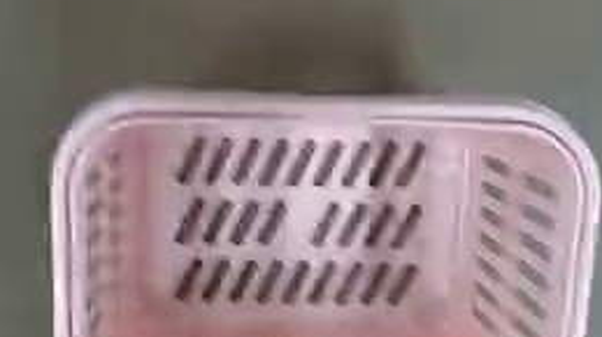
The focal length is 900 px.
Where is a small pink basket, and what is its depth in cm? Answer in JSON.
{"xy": [310, 284], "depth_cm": 61.6}
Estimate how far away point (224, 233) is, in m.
0.609
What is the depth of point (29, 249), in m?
0.612
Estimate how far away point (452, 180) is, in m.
0.601
